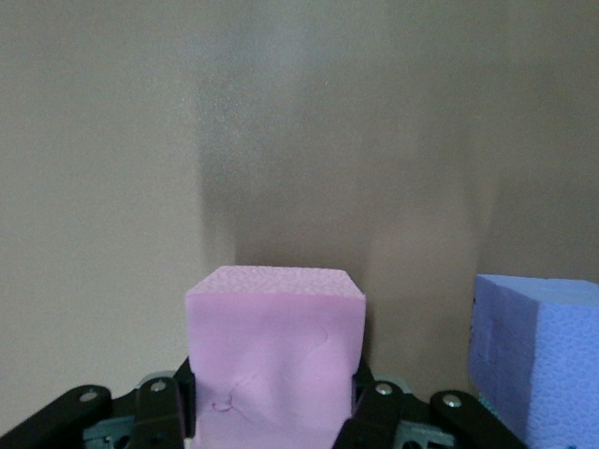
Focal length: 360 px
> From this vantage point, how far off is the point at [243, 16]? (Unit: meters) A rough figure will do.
0.18 m
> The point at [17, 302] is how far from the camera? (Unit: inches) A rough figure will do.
8 in
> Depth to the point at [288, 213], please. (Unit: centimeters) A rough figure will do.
19 cm
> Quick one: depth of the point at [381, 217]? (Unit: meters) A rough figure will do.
0.19 m
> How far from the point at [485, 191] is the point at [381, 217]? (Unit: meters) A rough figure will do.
0.06 m
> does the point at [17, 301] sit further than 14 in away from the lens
No
